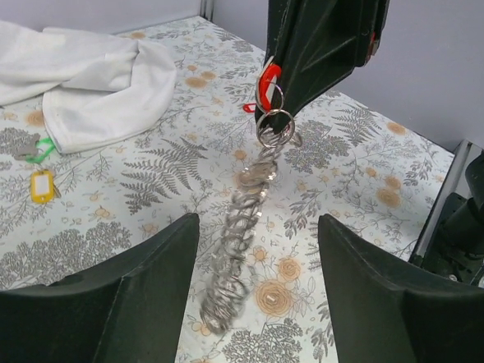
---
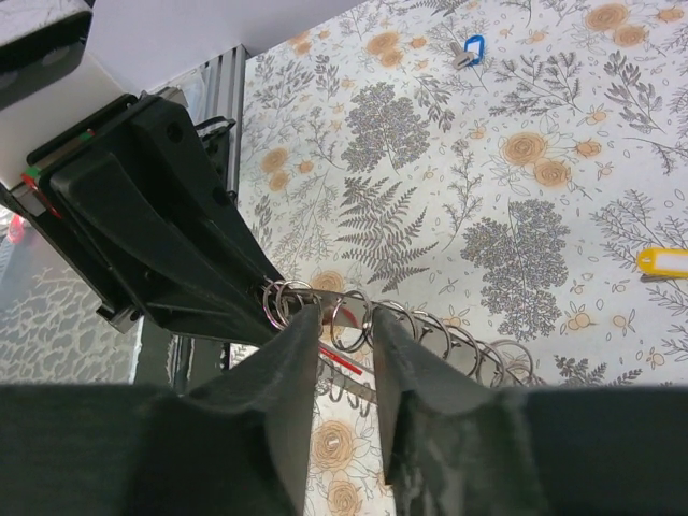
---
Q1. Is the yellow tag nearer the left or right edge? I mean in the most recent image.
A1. right

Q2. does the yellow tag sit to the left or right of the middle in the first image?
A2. left

